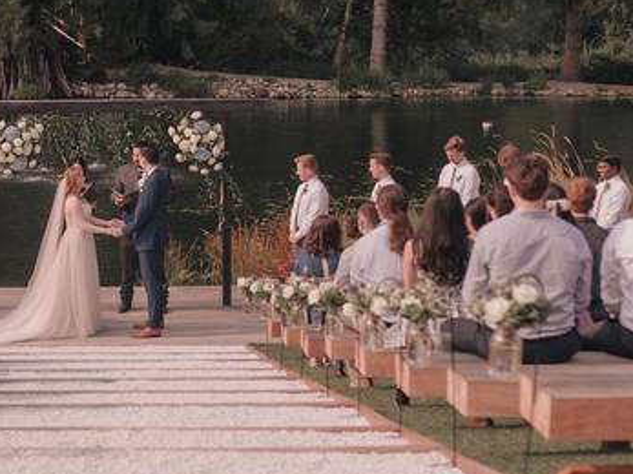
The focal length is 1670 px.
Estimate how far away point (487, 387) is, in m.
6.926
